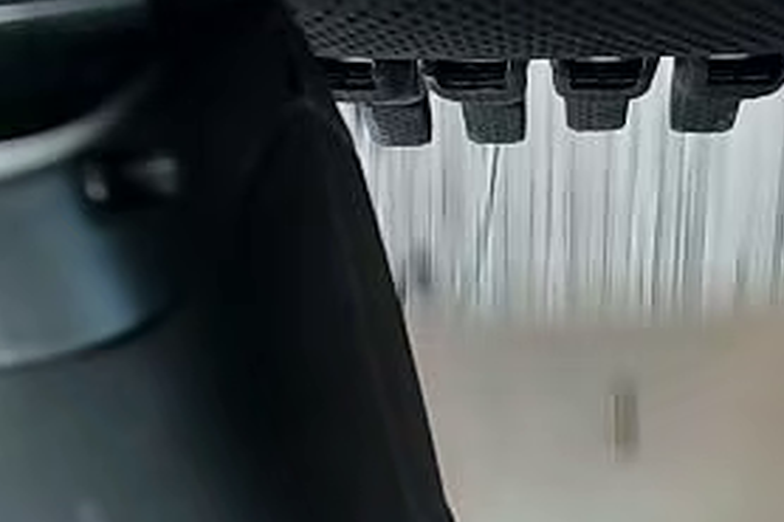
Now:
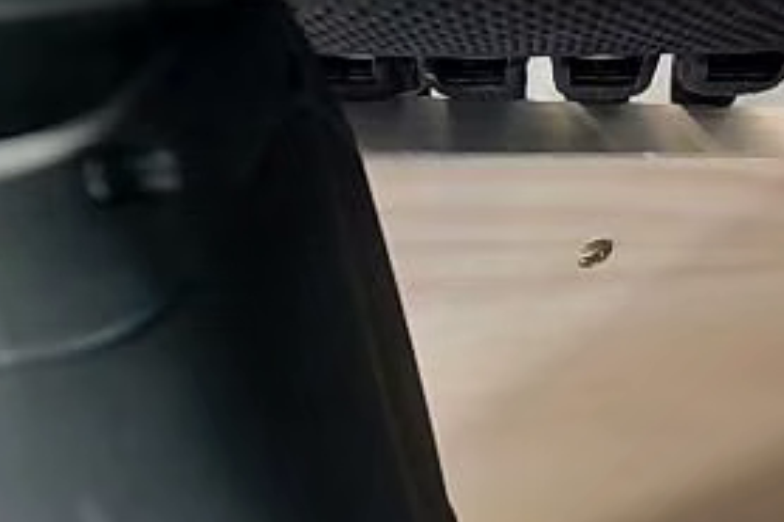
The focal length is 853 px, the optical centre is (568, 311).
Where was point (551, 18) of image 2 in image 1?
on the gripper
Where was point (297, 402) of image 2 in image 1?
on the gripper
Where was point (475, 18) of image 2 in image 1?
on the gripper
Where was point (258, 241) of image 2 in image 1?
on the gripper
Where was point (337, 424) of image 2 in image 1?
on the gripper
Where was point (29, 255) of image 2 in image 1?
on the gripper
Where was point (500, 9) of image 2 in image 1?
on the gripper
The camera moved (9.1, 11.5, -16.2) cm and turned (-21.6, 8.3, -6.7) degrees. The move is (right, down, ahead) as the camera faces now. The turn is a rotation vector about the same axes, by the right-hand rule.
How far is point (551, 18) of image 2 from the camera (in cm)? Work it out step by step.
Match in image 1: it moves with the camera, so can't triangulate
Depth by eye ≈ 7.5 cm
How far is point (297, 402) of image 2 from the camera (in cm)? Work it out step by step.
Match in image 1: it moves with the camera, so can't triangulate
Depth by eye ≈ 6.1 cm
